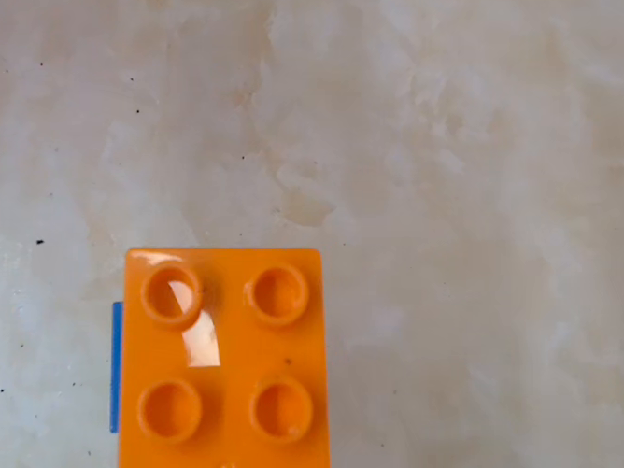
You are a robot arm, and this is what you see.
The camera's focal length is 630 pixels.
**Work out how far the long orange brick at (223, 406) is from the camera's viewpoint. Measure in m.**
0.087 meters.

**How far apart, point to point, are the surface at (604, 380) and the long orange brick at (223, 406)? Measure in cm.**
21.7 centimeters.

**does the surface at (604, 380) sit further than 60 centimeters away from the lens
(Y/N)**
N.

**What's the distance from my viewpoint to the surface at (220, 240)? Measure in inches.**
9.8 inches.

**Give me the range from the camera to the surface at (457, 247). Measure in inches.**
10.5 inches.

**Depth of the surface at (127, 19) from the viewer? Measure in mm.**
270 millimeters.

